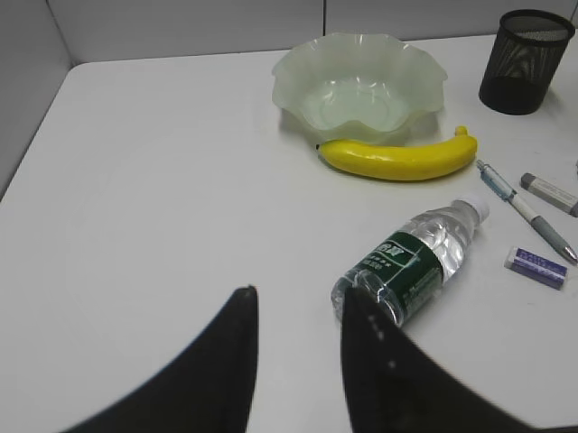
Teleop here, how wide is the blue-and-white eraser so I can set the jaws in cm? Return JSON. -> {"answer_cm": 2.1}
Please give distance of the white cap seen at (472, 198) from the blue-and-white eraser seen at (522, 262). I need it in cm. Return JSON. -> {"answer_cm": 7.0}
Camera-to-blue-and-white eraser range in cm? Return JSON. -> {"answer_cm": 39.7}
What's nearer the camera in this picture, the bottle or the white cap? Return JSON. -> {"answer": "bottle"}
